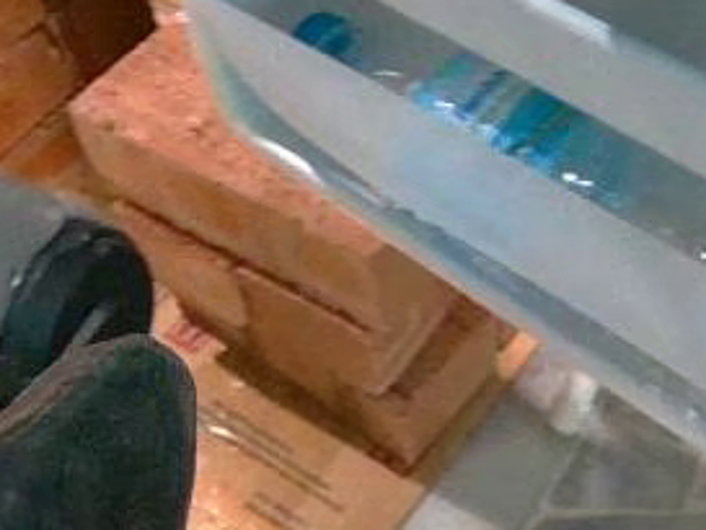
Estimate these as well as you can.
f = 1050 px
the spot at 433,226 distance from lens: 0.337 meters
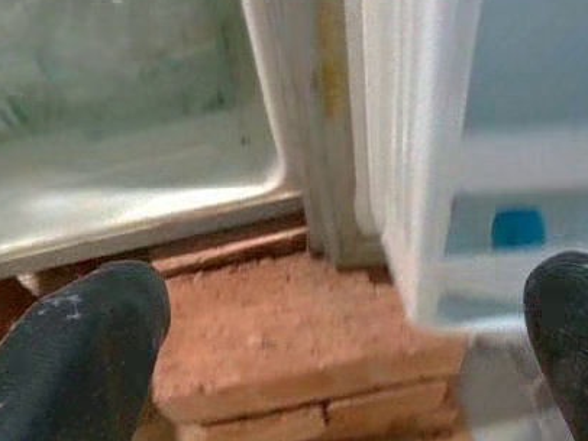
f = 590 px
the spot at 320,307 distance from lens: 0.399 meters
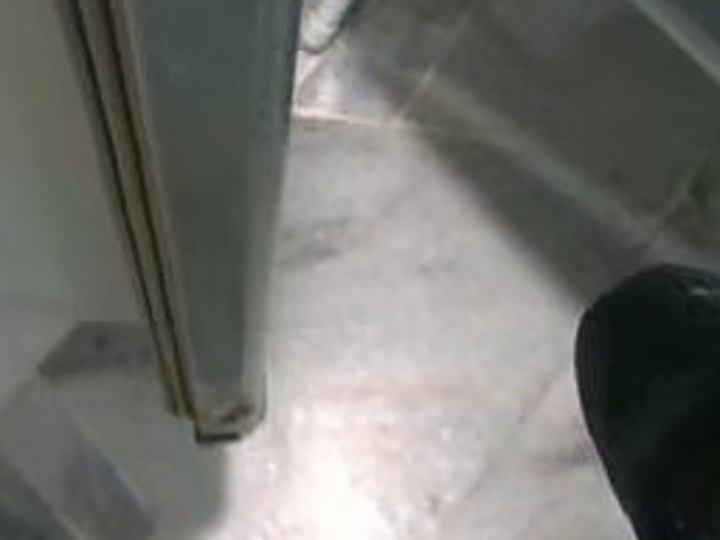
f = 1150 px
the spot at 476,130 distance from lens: 0.830 meters
